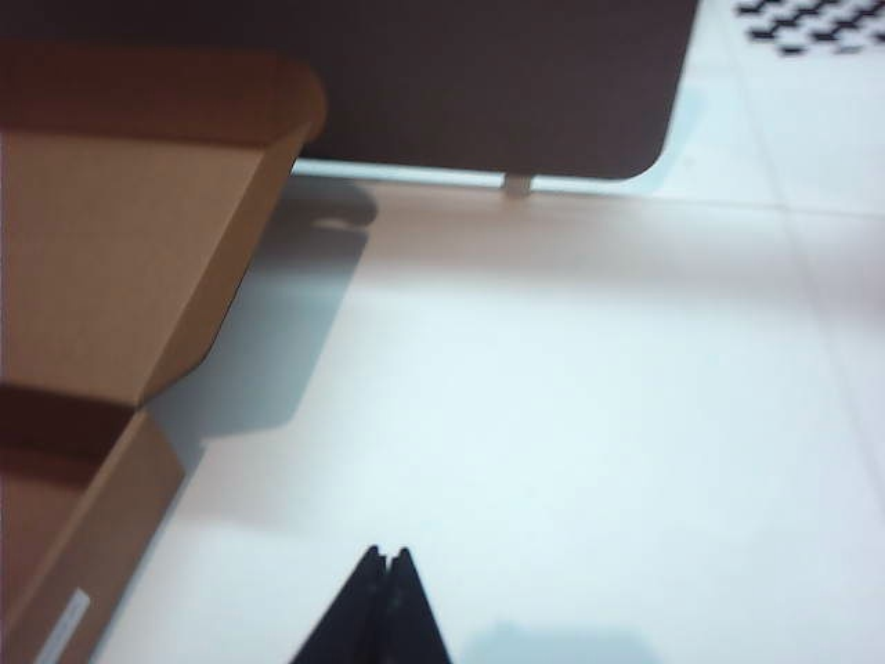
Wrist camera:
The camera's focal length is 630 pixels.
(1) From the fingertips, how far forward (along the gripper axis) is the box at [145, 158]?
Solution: About 0.326 m.
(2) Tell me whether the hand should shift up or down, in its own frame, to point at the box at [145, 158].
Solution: Down.
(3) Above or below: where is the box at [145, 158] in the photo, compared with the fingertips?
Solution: Above.
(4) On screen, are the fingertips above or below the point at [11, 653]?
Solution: Above.
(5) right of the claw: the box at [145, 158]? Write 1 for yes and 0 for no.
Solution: 0
